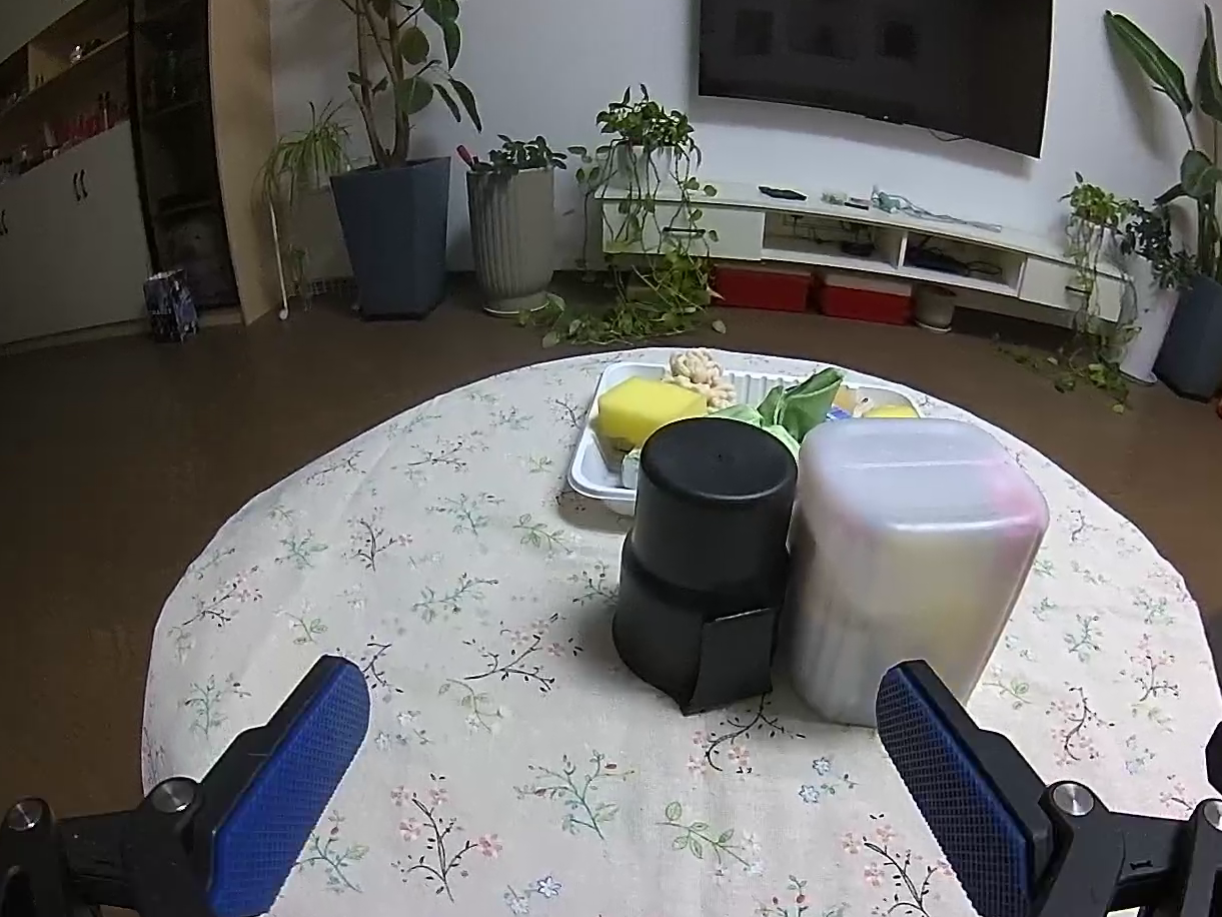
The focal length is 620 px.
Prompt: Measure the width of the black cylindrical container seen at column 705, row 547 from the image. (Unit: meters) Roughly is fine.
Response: I'd put it at 0.07 meters.

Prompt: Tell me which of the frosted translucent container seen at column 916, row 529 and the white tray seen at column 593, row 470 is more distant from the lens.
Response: My answer is the white tray.

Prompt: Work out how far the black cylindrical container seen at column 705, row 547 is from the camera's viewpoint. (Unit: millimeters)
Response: About 250 millimeters from the camera.

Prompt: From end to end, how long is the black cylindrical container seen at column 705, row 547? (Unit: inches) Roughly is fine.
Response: My estimate is 5 inches.

